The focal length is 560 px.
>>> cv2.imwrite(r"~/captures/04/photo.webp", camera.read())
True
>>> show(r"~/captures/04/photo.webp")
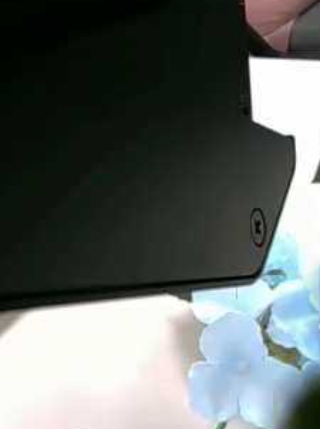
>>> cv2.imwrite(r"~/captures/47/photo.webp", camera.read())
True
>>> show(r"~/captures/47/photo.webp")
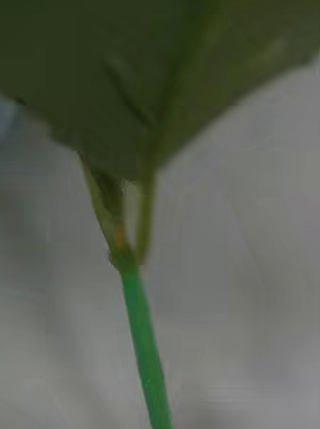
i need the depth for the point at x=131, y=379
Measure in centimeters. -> Approx. 12.7 centimetres
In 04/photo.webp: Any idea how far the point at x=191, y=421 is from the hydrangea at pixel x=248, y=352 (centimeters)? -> Approx. 12.1 centimetres
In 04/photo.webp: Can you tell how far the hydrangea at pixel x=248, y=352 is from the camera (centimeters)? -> Approx. 29.1 centimetres
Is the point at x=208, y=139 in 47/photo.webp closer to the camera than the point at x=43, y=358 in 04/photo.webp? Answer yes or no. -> Yes
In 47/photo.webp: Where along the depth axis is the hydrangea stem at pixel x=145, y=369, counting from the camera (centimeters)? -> Approx. 12.8 centimetres
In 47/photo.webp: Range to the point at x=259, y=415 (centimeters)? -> Approx. 12.8 centimetres
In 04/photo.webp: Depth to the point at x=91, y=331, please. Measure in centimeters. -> Approx. 49.5 centimetres
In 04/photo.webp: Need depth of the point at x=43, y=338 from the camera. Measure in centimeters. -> Approx. 51.9 centimetres
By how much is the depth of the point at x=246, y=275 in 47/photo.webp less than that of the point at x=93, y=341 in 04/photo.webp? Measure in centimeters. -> 36.1 centimetres
